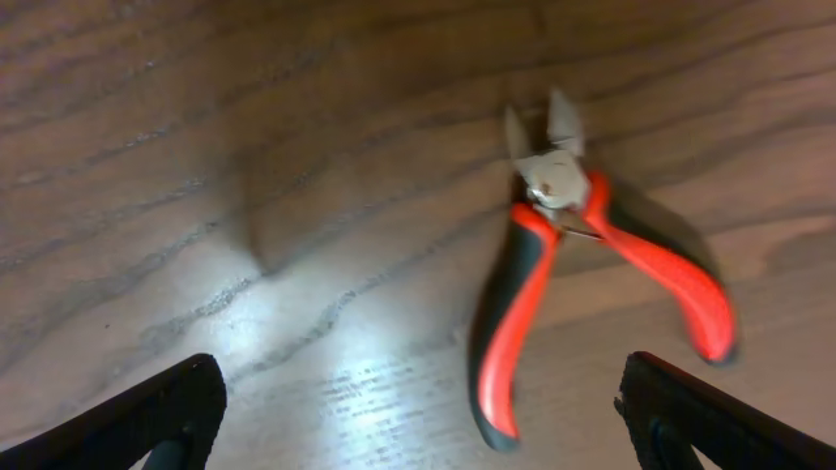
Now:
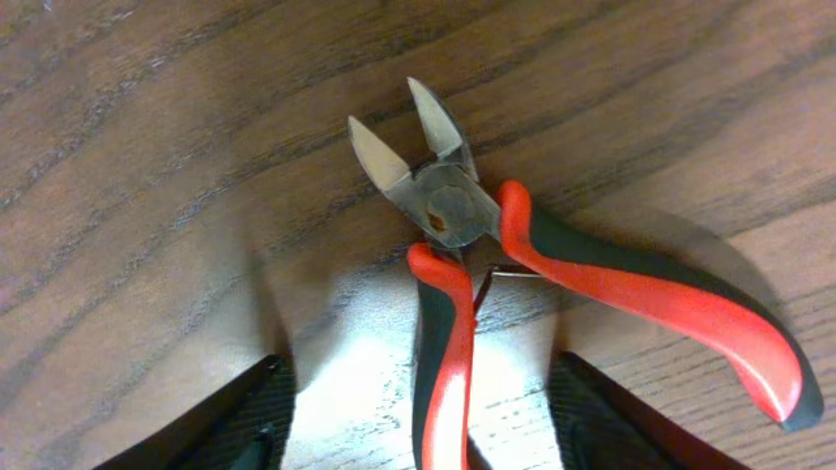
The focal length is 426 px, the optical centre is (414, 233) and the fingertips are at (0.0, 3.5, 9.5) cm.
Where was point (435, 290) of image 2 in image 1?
[530, 233]
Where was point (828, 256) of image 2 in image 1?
[757, 259]
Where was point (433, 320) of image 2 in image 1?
[521, 249]
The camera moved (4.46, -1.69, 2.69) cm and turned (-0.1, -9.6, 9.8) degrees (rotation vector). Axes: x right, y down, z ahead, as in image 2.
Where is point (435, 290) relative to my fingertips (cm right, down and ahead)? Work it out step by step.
Same point in image 1: (530, 233)
Lens distortion: small
With the camera's turn undone = (530, 233) rotated by (0.1, 9.6, -9.8) degrees = (609, 205)
Parallax in x = 609 - 435 = 174 px
Pixels from centre = 609 - 414 = 195 px
Depth = (focal length × move right - pixels from centre × move ahead) / parallax = (426 × 4.46 - 195 × 2.69) / 174 = (1899.96 - 524.55) / 174 = 1375.41 / 174 = 7.9 cm
Right of the camera = (x - centre x) × depth / focal length = (435 - 414) × 7.9 / 426 = 0.4 cm
Down from the camera = (y - centre y) × depth / focal length = (290 - 233) × 7.9 / 426 = 1.1 cm
From the fingertips = (right, down, depth) - fingertips = (0.4, 1.1, 7.9) - (0.0, 3.5, 9.5) = (0.4, -2.4, -1.6) cm
Is that point where the fingertips would close? no
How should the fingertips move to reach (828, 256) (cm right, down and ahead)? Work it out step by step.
Same point in image 1: (757, 259)
Lens distortion: small
With the camera's turn undone = (757, 259) rotated by (0.1, 9.6, -9.8) degrees = (893, 187)
Parallax in y = 187 - 256 = -69 px
Pixels from centre = 187 - 233 = -46 px
Depth = (focal length × move down - pixels from centre × move ahead) / parallax = (426 × (-1.69) - (-46) × 2.69) / (-69) = (-719.94 - (-123.74)) / (-69) = -596.2 / (-69) = 8.6 cm
Right of the camera = (x - centre x) × depth / focal length = (828 - 414) × 8.6 / 426 = 8.4 cm
Down from the camera = (y - centre y) × depth / focal length = (256 - 233) × 8.6 / 426 = 0.5 cm
From the fingertips = (right, down, depth) - fingertips = (8.4, 0.5, 8.6) - (0.0, 3.5, 9.5) = (8.4, -3.0, -0.9) cm
Is that point where the fingertips would close? no
